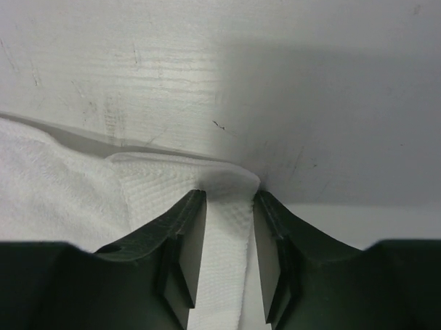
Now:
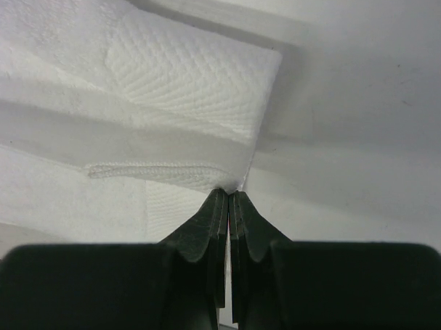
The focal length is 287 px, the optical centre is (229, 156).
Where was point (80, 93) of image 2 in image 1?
hidden
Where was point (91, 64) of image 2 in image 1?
hidden
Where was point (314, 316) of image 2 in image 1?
on the gripper
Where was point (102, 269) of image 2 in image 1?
on the gripper
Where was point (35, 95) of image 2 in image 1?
hidden
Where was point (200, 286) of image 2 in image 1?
on the gripper
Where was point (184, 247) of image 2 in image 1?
on the gripper
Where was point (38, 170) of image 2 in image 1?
hidden
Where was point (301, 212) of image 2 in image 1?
out of view
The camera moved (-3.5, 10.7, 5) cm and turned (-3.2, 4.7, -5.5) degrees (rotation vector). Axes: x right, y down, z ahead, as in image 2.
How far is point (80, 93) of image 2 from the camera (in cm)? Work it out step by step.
Same point in image 1: hidden, so can't triangulate
Depth ≈ 17.2 cm
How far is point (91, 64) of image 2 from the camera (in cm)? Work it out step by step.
Same point in image 1: hidden, so can't triangulate
Depth ≈ 15.4 cm
